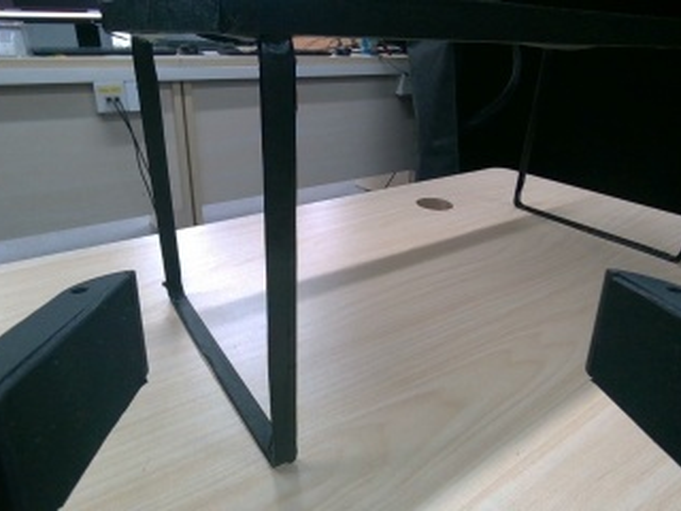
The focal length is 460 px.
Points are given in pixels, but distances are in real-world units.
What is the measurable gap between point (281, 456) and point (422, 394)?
0.091 m

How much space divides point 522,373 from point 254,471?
0.563ft

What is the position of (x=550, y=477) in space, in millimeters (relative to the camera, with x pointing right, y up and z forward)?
(97, -103, 217)

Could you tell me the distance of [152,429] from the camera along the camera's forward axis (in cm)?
23.2

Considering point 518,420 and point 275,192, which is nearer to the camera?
point 275,192

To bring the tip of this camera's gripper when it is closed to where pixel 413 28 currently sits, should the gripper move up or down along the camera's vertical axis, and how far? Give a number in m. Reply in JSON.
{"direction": "up", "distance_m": 0.091}

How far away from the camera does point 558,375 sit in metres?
0.287

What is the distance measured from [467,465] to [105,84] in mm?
1219

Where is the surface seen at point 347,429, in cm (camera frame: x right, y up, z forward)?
(0.4, -9.0, 24.0)

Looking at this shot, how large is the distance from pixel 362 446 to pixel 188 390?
0.104 metres

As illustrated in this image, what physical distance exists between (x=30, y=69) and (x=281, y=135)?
1.155m

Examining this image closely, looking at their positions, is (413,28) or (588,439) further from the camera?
(588,439)

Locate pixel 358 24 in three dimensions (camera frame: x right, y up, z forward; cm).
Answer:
(0.6, 8.0, 16.0)

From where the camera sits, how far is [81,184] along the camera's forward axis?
1.174 meters

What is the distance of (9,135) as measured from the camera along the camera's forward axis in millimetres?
1038

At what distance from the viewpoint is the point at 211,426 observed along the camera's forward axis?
23.7 cm

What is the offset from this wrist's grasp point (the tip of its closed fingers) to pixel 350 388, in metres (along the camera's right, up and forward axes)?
(0.001, -0.070, 0.155)

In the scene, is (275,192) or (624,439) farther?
(624,439)

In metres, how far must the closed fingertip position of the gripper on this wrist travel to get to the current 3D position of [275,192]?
0.072

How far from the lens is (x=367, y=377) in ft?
0.911

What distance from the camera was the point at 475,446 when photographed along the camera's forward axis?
0.766ft

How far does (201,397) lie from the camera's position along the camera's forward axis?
0.256m

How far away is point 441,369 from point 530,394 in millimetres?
51

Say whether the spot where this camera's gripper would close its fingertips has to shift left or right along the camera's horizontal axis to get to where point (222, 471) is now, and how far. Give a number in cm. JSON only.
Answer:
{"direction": "left", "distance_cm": 6.0}

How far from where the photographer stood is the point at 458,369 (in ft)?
0.945
